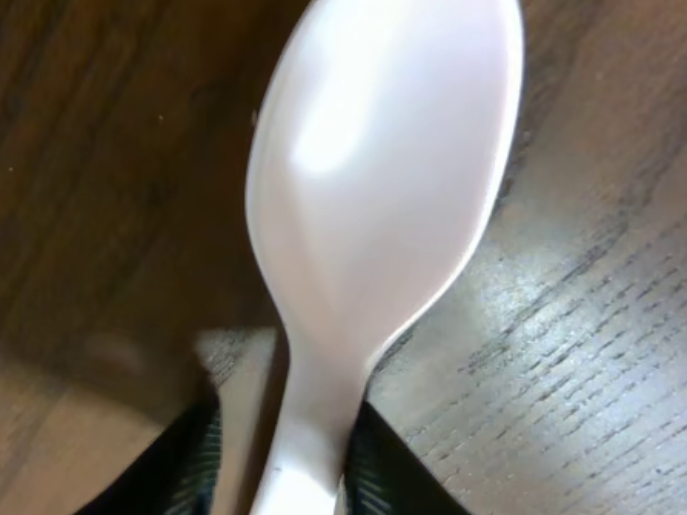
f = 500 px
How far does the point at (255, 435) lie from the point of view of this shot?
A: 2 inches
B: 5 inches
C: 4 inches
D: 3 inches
C: 4 inches
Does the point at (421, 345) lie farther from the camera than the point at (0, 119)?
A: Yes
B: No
A: Yes
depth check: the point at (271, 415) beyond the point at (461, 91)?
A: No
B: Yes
B: Yes
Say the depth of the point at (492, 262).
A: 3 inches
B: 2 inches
A: 3 inches
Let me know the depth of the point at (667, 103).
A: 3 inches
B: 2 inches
A: 3 inches
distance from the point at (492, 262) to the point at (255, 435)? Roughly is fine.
2 inches
